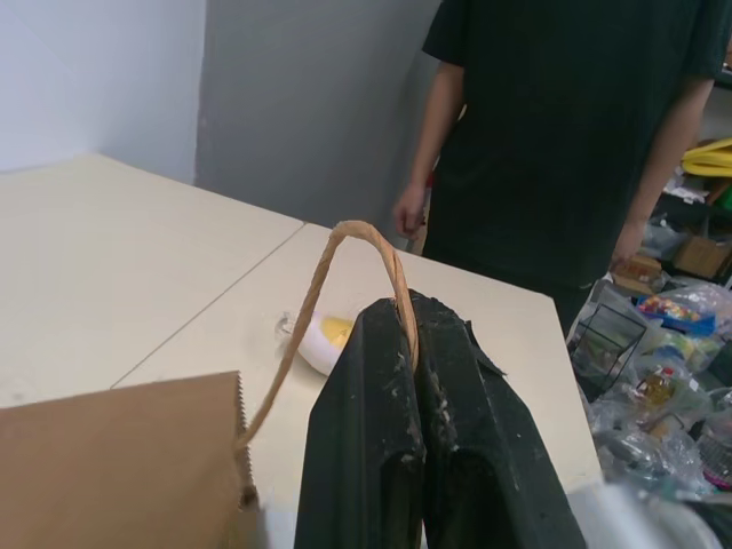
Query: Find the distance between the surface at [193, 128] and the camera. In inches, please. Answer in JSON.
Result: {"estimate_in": 44.4}
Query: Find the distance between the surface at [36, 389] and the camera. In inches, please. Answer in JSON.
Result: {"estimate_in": 13.0}
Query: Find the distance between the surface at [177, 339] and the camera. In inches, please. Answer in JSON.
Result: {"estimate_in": 16.4}
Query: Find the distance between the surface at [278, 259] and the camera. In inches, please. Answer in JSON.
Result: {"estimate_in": 23.5}
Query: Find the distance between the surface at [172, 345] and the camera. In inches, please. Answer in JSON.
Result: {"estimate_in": 16.0}
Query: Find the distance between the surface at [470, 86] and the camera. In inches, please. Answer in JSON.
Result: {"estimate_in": 32.8}
